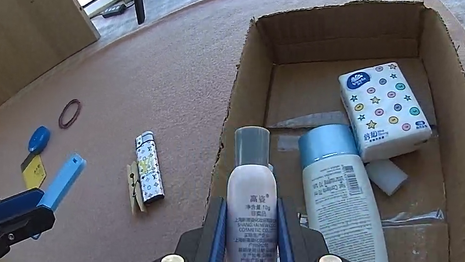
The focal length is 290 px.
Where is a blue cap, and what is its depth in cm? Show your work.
Location: (329, 140)
Edges: (300, 150), (353, 136)
Size in the image = √((353 - 300)² + (150 - 136)²) = 55 px
Real size ≈ 4.2 cm
Distance from the camera = focal length · real size / size in the image = 290 · 4.2 / 55 = 22.1 cm
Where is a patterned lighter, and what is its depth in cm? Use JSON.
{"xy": [152, 187], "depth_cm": 26.7}
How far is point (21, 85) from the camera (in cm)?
55.9
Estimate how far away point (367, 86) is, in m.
0.215
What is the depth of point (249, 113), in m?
0.243
